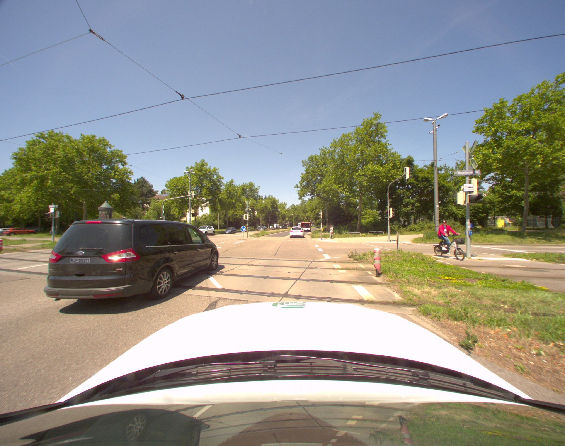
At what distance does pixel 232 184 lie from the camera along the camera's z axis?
172ft

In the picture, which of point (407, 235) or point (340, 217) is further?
point (340, 217)

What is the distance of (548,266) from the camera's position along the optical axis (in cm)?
757

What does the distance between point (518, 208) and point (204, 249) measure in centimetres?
3988

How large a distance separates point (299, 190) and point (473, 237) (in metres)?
23.9

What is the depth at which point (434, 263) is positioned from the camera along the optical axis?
821cm

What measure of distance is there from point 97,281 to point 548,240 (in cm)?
2770

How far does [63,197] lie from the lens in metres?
33.4

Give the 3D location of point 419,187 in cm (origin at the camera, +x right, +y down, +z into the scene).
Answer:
(2094, -534, 3325)

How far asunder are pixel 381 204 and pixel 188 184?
109ft

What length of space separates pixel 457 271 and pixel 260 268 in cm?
645

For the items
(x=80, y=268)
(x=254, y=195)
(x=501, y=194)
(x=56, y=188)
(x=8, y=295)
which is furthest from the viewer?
(x=254, y=195)

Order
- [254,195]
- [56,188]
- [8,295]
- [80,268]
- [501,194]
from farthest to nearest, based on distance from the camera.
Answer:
[254,195], [56,188], [501,194], [8,295], [80,268]

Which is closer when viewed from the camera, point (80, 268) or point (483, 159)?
point (80, 268)

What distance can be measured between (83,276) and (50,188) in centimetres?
4049

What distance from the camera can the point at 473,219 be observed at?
26.9 meters

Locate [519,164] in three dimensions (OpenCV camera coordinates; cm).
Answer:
(2507, -603, 2268)

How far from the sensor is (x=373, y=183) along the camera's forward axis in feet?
95.3

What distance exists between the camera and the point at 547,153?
15.8 m

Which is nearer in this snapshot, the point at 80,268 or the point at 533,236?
the point at 80,268

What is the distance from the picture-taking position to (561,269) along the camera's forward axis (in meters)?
7.04

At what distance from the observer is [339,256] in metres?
10.2

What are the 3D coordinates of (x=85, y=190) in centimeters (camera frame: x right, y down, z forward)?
(-2930, -448, 3077)
